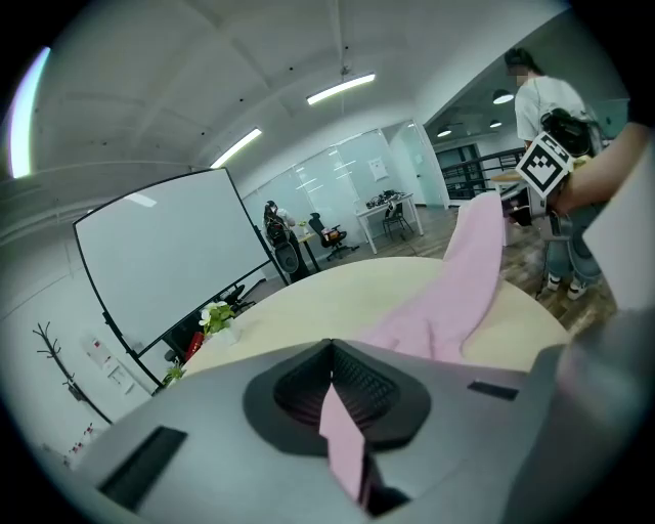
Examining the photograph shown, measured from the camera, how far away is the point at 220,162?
2.253 m

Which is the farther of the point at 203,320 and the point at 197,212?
the point at 197,212

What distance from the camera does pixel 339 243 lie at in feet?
11.554

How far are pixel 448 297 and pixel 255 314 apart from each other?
63.9 cm

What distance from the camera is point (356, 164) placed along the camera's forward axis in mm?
3072

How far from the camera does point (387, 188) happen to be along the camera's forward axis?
3.174m

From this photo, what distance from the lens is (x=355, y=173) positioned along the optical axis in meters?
3.150

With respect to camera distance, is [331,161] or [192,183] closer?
[192,183]

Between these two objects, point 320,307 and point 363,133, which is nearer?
point 320,307

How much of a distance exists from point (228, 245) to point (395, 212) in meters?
2.728

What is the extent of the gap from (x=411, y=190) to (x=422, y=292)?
475.2 centimetres

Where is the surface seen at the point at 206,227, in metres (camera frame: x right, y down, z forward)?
(-0.831, -0.252, 0.888)

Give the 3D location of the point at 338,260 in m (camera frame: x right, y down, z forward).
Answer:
(0.233, -0.081, 3.242)

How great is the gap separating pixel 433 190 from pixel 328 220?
9.284ft

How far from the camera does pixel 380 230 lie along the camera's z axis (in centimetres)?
351.7

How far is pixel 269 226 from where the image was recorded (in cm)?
213.0

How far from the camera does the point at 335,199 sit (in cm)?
341.1
